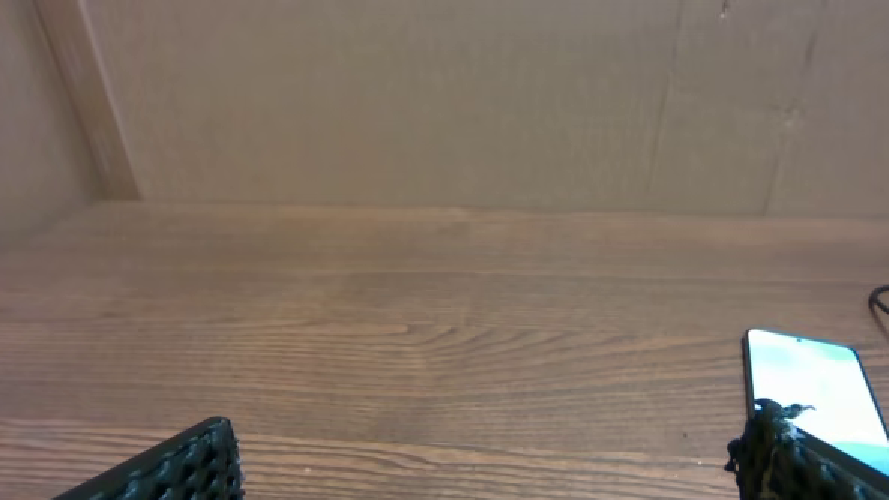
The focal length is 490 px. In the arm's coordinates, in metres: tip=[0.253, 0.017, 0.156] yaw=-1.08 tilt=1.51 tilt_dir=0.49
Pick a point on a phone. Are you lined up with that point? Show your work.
Phone: at (802, 370)
Going straight down, the gripper lands: below the image
Error right in the image ~ 0.236 m
Error up in the image ~ 0.198 m
Image right, in the arm's axes = (cos(yaw), sin(yaw)) = (cos(-1.08), sin(-1.08)) = (0.471, -0.882)
Image up, in the arm's axes = (-sin(yaw), cos(yaw)) = (0.882, 0.471)
Move = error right * image right + error up * image up = 0.236 * (0.471, -0.882) + 0.198 * (0.882, 0.471) = (0.286, -0.115) m
Target = tip + move = (0.253, 0.017) + (0.286, -0.115) = (0.539, -0.098) m
Distance to move = sqrt(0.286**2 + (-0.115)**2) = 0.308 m
Lined up (within 0.02 m)? 0.308 >= 0.02, so no
